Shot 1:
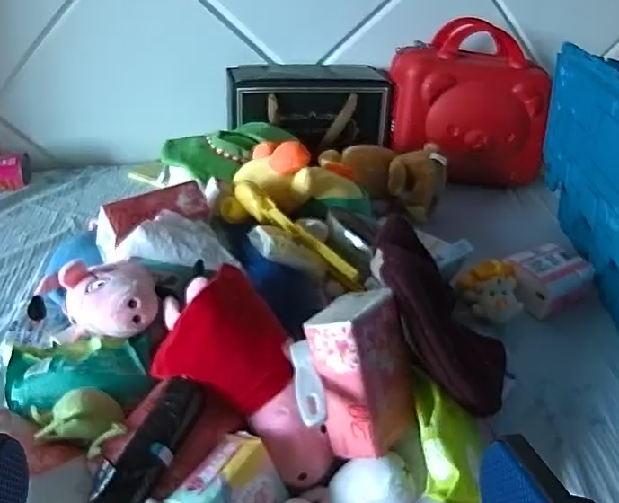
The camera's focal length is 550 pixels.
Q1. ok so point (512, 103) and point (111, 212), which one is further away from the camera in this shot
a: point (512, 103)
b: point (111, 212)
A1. a

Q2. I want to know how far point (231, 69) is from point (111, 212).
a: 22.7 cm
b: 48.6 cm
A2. b

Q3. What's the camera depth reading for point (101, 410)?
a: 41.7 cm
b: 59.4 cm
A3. a

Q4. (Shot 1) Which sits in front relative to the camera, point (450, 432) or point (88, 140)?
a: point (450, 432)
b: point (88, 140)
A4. a

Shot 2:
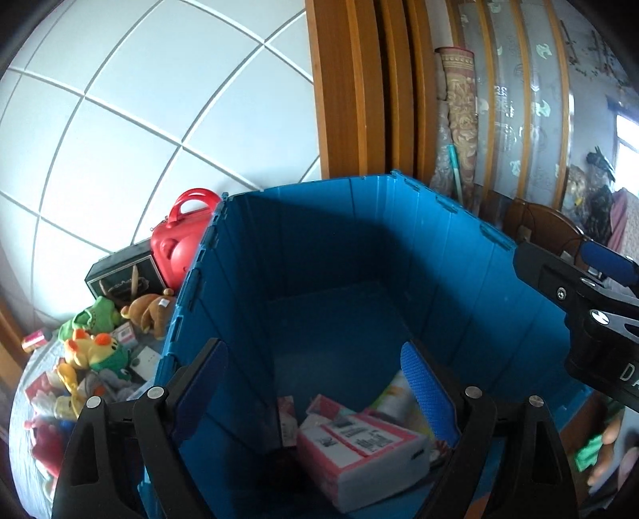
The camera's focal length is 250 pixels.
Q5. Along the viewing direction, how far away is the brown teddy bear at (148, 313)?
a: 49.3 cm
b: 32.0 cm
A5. a

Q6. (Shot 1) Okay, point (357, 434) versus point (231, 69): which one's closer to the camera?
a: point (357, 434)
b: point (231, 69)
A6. a

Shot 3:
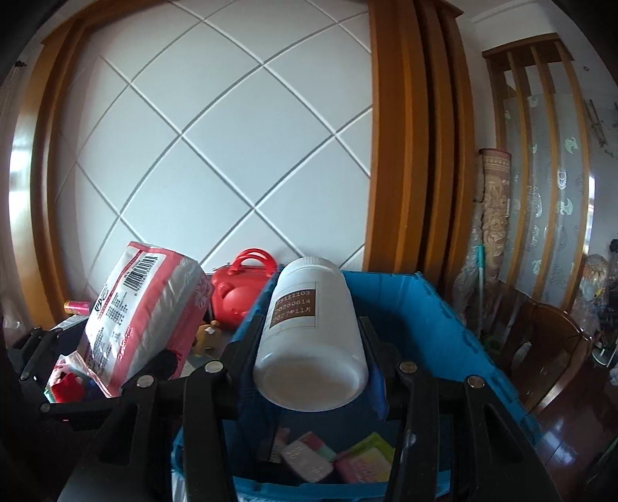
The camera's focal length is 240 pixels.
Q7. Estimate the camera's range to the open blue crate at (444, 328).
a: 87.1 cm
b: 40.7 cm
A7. b

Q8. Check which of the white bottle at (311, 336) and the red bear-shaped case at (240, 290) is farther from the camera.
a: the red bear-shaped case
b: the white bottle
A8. a

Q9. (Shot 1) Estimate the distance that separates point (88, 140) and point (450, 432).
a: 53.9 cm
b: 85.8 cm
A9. b

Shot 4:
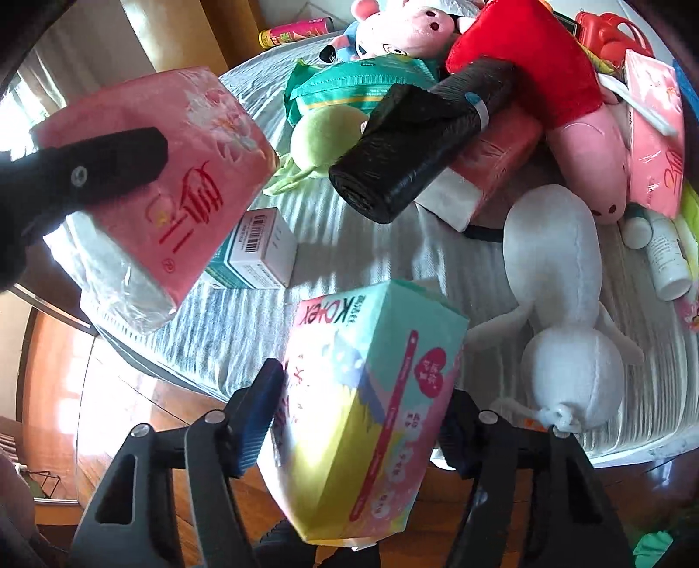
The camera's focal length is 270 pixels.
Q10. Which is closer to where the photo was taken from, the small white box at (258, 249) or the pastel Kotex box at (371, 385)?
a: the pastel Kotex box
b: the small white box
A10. a

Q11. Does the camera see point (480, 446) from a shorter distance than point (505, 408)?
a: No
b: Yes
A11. b

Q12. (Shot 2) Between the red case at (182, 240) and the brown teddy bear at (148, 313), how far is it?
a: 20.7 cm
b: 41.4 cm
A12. a

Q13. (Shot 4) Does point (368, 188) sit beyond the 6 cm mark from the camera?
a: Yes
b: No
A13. a

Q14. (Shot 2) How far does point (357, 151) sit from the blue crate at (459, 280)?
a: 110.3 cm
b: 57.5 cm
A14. b

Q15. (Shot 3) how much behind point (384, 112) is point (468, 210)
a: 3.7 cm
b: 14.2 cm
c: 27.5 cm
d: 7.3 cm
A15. b

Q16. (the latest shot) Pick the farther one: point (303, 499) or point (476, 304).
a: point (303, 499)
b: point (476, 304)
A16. b

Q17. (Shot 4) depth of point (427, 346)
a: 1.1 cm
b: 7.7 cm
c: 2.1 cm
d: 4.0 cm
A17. b

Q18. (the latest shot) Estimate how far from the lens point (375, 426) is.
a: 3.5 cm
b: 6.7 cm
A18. b

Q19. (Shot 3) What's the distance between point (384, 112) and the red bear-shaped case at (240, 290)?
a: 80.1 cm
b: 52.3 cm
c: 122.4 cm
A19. a

